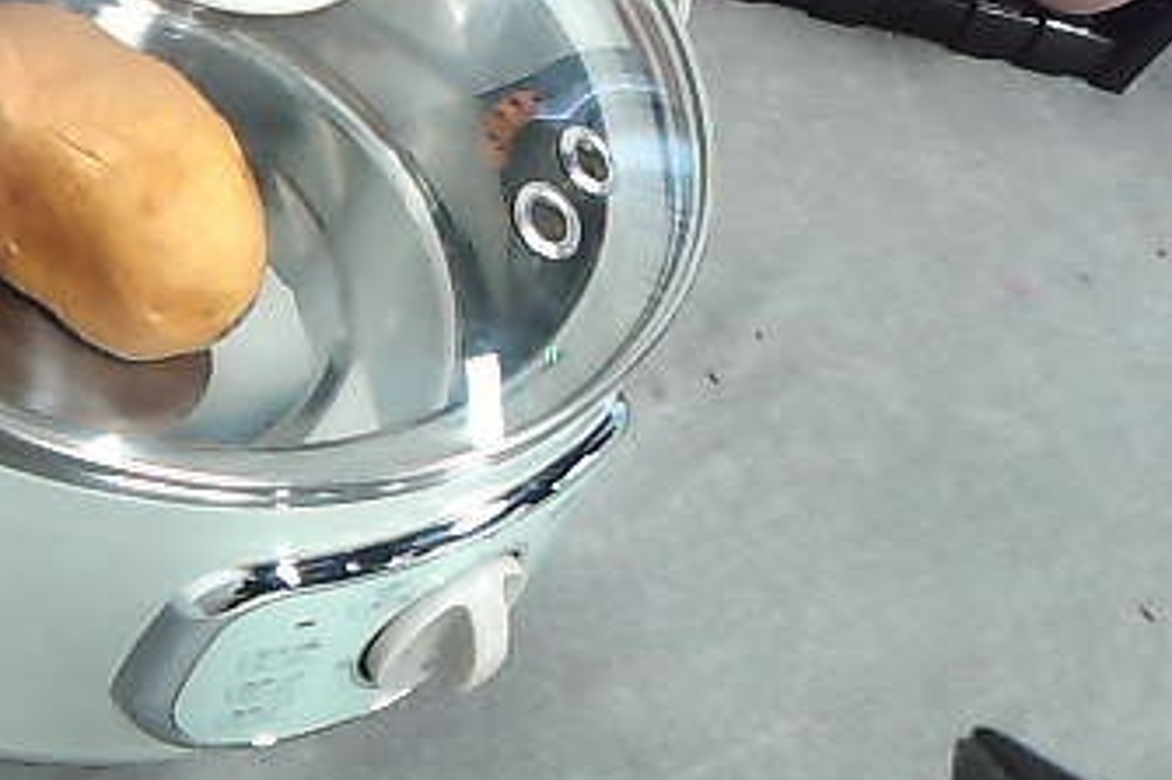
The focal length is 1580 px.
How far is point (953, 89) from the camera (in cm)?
67.6
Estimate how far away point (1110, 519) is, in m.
0.559
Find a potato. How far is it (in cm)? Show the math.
Pixel: (82, 159)
Edges: (14, 287), (175, 71)
Size in pixels = √((175 - 14)² + (287 - 71)²) = 269 px
Actual size ≈ 6.4 cm
Distance = focal length × actual size / size in pixels = 1580 × 6.4 / 269 = 37.6 cm
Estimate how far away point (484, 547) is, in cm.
31.0
